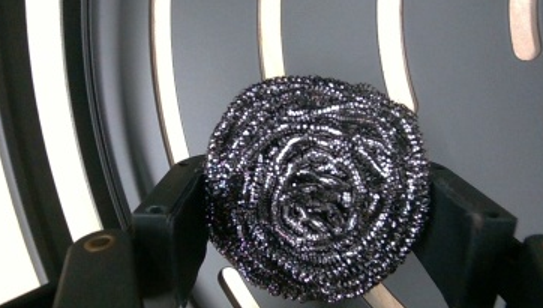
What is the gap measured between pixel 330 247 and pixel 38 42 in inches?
5.36

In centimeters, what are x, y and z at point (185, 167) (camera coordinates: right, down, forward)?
(-2.3, 0.4, 8.8)

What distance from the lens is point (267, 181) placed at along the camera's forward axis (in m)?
0.066

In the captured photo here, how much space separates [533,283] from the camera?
0.179ft

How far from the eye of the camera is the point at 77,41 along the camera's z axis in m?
0.123

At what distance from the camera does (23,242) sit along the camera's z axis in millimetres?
134

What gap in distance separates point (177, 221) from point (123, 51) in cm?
8.2

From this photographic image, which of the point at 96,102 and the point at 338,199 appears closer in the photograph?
the point at 338,199

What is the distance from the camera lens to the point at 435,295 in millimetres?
110

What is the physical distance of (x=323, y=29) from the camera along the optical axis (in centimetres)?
11.1

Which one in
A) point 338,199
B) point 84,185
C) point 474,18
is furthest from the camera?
point 84,185

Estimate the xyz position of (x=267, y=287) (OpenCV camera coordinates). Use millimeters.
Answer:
(-1, 29, 71)

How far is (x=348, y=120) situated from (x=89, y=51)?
4.17 inches

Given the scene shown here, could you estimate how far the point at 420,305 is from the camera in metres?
0.111

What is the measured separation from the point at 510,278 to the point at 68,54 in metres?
0.151

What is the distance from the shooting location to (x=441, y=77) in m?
0.106

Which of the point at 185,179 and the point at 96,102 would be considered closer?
the point at 185,179

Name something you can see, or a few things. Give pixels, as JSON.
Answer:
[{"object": "round shiny steel-wire scouring ball", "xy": [317, 187]}]
